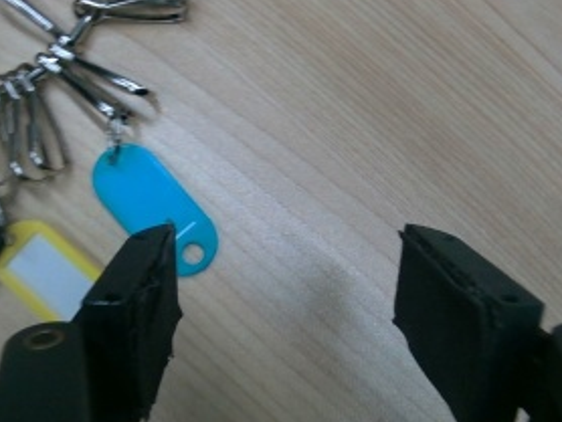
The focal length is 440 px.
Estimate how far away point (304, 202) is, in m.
0.143
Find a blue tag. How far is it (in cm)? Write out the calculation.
Position in the image: (142, 194)
Opposite edges: (104, 153), (206, 265)
Size in the image = √((206 - 104)² + (265 - 153)²) = 151 px
Actual size ≈ 4.8 cm
Distance = focal length · actual size / size in the image = 440 · 4.8 / 151 = 14.0 cm
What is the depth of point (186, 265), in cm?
13.7
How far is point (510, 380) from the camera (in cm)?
6.9
